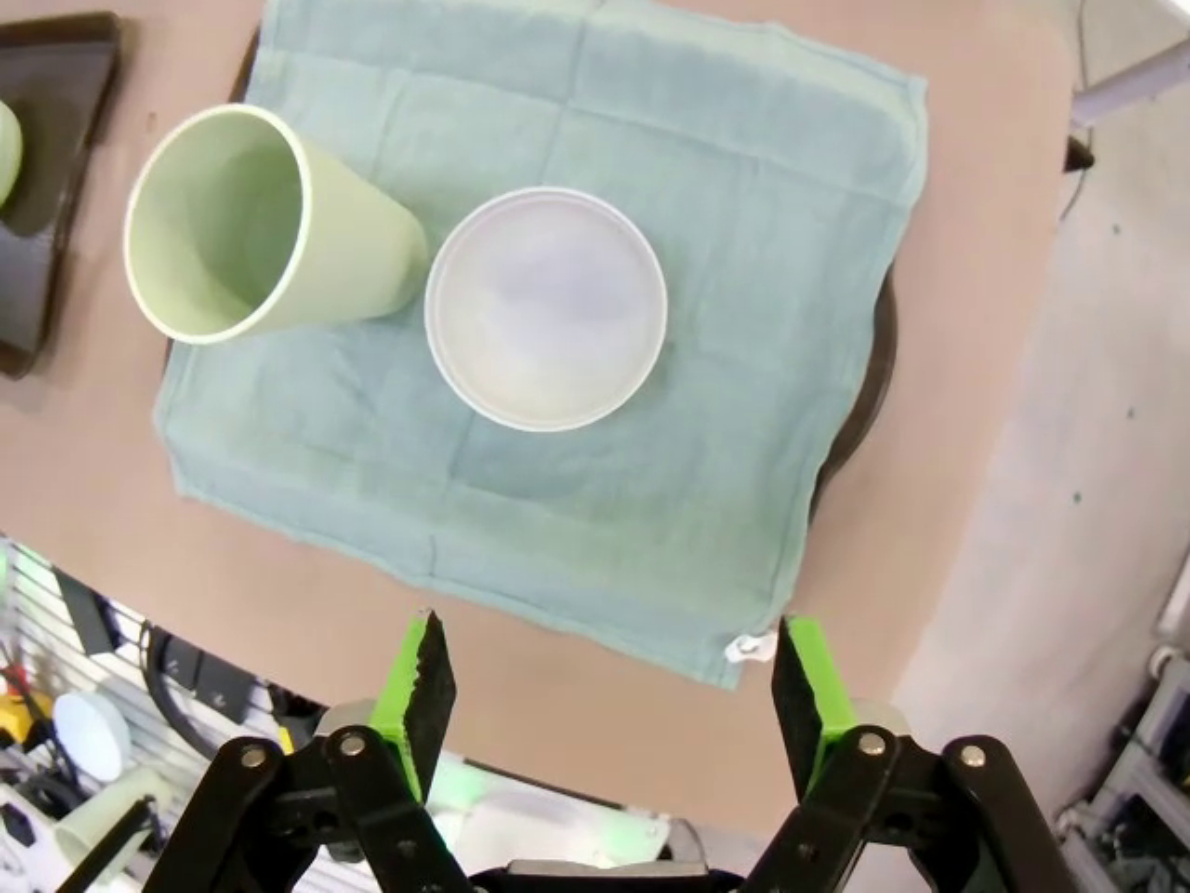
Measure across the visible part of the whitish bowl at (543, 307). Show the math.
Physical size ≈ 11.5 cm
Opposite edges: (546, 186), (546, 432)
Apparent size = 432 - 186 = 246 px
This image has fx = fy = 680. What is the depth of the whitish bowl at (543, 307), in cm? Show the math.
Distance = focal length * physical size / apparent size = 680 * 11.5 / 246 = 31.8 cm
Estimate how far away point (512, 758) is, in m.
0.42
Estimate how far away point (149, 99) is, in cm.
35.3
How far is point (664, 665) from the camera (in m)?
0.39
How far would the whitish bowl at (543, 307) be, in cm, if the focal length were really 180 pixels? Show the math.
Distance = focal length * physical size / apparent size = 180 * 11.5 / 246 = 8.4 cm
